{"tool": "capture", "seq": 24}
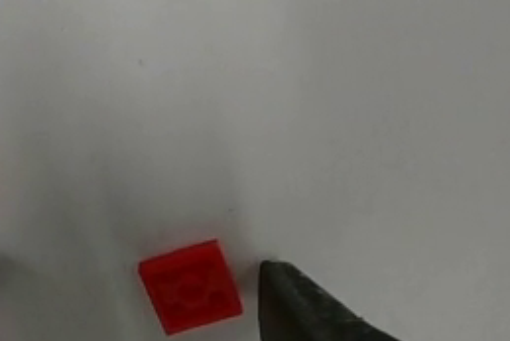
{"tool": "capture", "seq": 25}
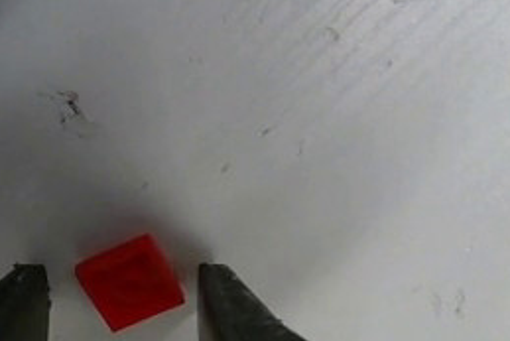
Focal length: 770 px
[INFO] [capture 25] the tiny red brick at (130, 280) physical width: 1.7 cm.
